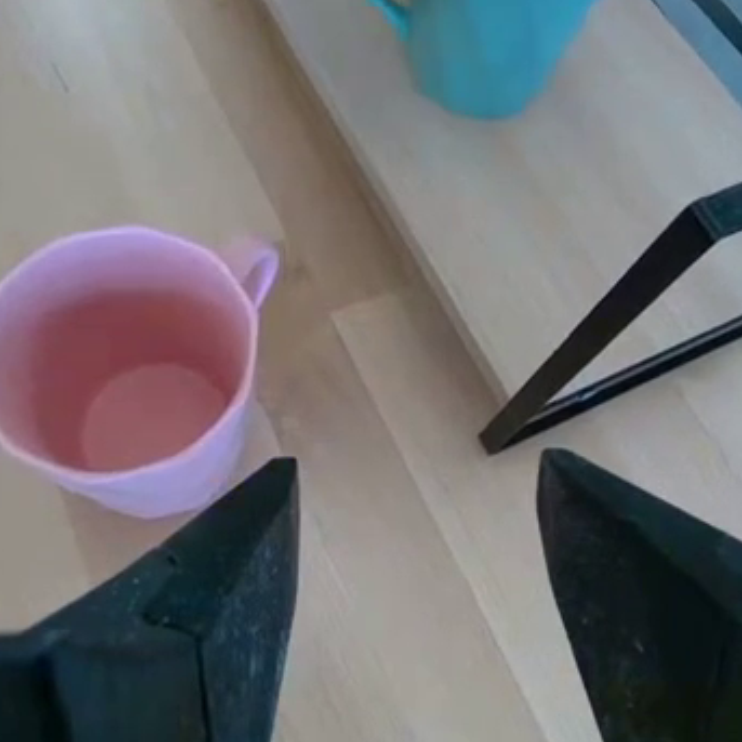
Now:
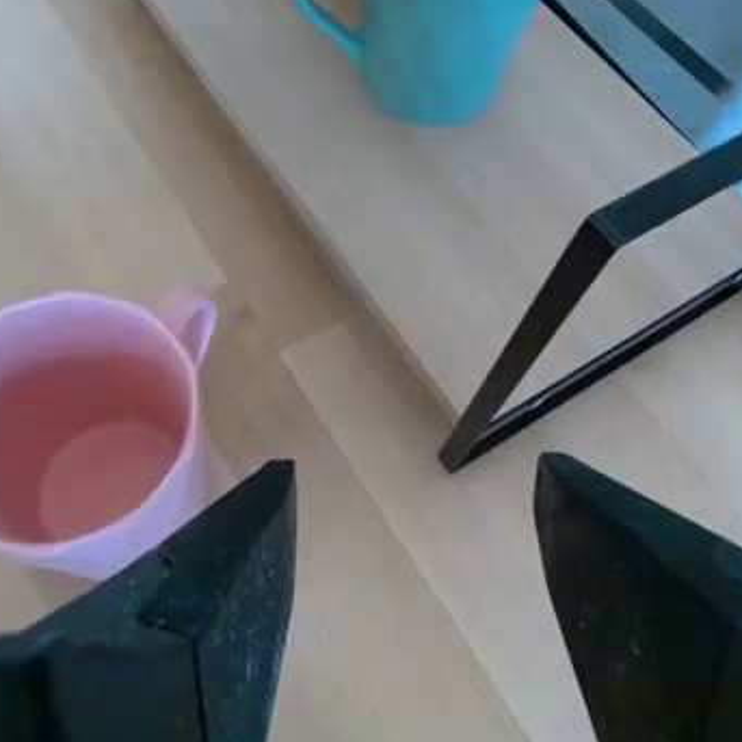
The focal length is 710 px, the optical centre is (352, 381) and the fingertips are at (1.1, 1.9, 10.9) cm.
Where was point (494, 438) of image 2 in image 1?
[539, 424]
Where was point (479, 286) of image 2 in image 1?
[541, 272]
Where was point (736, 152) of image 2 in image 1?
out of view
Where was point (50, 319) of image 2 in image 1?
[115, 251]
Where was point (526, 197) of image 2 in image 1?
[601, 186]
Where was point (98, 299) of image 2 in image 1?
[163, 237]
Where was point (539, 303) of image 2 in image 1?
[620, 290]
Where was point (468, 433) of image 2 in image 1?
[515, 416]
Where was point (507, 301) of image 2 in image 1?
[568, 292]
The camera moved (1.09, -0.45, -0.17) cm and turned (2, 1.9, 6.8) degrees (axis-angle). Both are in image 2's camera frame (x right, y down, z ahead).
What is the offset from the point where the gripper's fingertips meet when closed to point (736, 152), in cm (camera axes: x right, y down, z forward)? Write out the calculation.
Same point in image 1: out of view, so can't triangulate
Estimated depth ≈ 17.5 cm
Right of the camera = (x - centre x) × depth / focal length = (736 - 352) × 17.5 / 710 = 9.5 cm
Down from the camera = (y - centre y) × depth / focal length = (152 - 381) × 17.5 / 710 = -5.6 cm
Offset = (right, down, depth) - fingertips = (9.5, -5.6, 17.5) - (1.1, 1.9, 10.9) = (8.4, -7.5, 6.6) cm
Between the fingers? no
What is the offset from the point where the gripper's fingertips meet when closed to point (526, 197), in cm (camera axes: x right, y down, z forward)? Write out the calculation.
Same point in image 1: (601, 186)
Lens distortion: small
Corrected for the turn = (601, 186) rotated by (-2, -1.9, -6.8) degrees = (550, 188)
Parallax in x = 550 - 526 = 24 px
Pixels from centre = 550 - 352 = 198 px
Depth = (focal length × move right - pixels from centre × move ahead) / parallax = (710 × 1.09 - 198 × (-0.17)) / 24 = (773.9 - (-33.66)) / 24 = 807.56 / 24 = 33.6 cm
Right of the camera = (x - centre x) × depth / focal length = (526 - 352) × 33.6 / 710 = 8.2 cm
Down from the camera = (y - centre y) × depth / focal length = (197 - 381) × 33.6 / 710 = -8.7 cm
Offset = (right, down, depth) - fingertips = (8.2, -8.7, 33.6) - (1.1, 1.9, 10.9) = (7.1, -10.6, 22.7) cm
Between the fingers? no
